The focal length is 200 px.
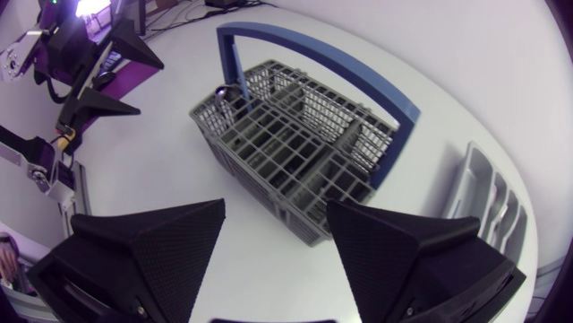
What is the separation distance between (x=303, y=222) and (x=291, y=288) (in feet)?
0.43

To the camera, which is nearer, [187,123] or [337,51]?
[337,51]

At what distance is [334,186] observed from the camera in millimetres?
176

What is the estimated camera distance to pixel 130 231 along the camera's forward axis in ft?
0.14

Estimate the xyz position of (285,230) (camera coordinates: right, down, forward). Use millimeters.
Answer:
(10, 110, 270)

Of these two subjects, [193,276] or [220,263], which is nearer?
[193,276]

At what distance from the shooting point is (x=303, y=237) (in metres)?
0.24

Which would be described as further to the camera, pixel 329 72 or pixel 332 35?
pixel 332 35

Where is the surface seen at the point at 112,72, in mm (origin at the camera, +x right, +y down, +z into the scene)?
(-611, -291, 521)

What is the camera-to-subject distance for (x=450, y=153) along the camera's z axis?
0.32 meters

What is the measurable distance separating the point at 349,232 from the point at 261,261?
0.686 feet

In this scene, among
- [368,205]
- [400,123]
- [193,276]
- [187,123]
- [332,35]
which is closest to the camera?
[193,276]

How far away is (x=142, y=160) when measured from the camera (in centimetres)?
34.0

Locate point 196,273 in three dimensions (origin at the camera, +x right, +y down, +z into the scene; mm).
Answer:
(-36, 53, 73)

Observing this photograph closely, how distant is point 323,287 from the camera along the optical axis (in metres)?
0.22

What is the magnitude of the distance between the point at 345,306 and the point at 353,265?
21.2 centimetres

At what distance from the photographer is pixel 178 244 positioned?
6.1 centimetres

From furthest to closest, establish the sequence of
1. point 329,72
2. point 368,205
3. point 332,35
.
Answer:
point 332,35 > point 329,72 > point 368,205

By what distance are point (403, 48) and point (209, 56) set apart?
580 mm

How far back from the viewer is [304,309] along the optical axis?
0.21 m

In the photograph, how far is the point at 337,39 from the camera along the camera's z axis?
1.807 ft

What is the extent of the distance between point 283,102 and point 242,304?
26.6 centimetres

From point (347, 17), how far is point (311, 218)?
2.199 feet
